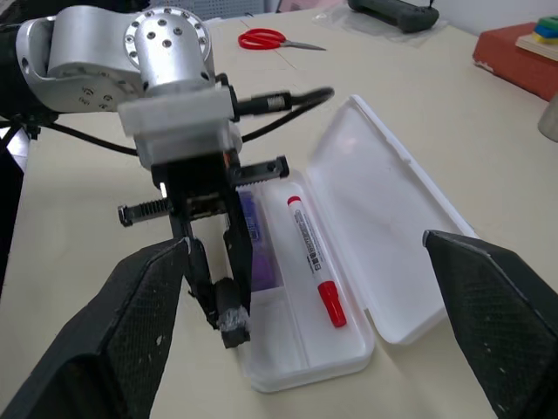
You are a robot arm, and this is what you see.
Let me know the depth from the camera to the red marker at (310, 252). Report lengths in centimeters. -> 28.7cm
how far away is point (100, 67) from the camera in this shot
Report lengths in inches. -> 7.9in
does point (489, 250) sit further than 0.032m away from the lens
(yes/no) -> Yes
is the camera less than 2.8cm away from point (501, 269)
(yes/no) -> No
